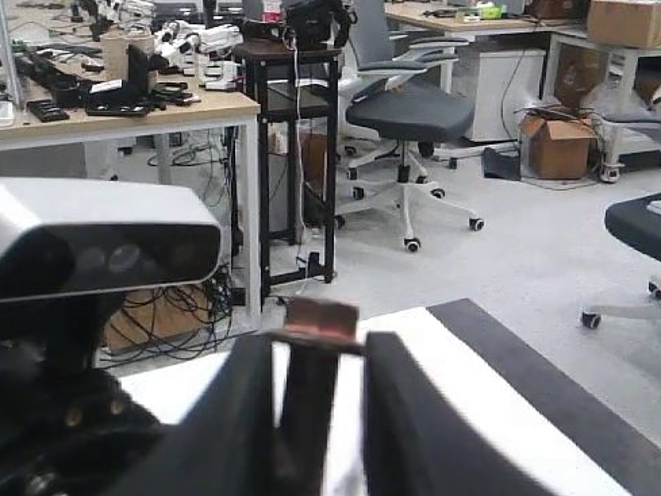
Q: the camera and the spot at (602, 69) more than 2 m apart?
Options: No | Yes
A: Yes
Q: the camera and the spot at (656, 372) more than 0.99 m apart?
Options: Yes | No
A: Yes
Q: the camera and the spot at (527, 42) more than 6 m apart?
Options: No | Yes
A: No
Q: the camera and the spot at (588, 258) more than 4.4 m apart?
Options: No | Yes
A: No
Q: the camera and the spot at (102, 170) more than 2 m apart?
Options: Yes | No
A: Yes
